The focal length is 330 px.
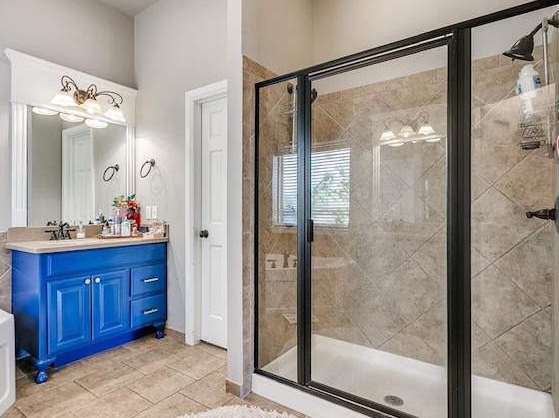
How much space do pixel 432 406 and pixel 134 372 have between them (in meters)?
1.93

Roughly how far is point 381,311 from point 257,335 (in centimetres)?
91

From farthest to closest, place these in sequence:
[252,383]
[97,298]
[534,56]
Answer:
[97,298] > [252,383] > [534,56]

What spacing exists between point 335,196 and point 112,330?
80.9 inches

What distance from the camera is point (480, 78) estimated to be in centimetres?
187

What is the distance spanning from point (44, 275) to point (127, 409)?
106 centimetres

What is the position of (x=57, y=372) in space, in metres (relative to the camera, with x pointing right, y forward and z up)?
(-1.57, 2.32, -1.16)

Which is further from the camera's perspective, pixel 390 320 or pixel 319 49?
pixel 319 49

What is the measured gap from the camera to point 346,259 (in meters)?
2.48

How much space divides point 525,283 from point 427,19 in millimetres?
1780

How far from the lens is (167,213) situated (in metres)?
3.06

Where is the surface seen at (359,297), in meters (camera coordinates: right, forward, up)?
(0.59, 2.45, -0.66)

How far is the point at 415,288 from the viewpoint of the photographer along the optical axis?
2189 millimetres

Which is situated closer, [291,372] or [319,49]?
[291,372]

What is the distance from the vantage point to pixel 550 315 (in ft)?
5.78

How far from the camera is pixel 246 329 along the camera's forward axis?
79.8 inches

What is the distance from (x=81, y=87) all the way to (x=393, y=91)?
2.66 metres

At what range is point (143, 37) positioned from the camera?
3.31 metres

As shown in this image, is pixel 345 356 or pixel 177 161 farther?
pixel 177 161

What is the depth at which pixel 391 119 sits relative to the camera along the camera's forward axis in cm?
227

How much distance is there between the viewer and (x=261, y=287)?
6.92 feet

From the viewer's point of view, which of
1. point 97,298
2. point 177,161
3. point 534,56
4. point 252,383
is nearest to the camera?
point 534,56

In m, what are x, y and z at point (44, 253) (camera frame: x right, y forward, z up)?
(-1.58, 2.21, -0.30)
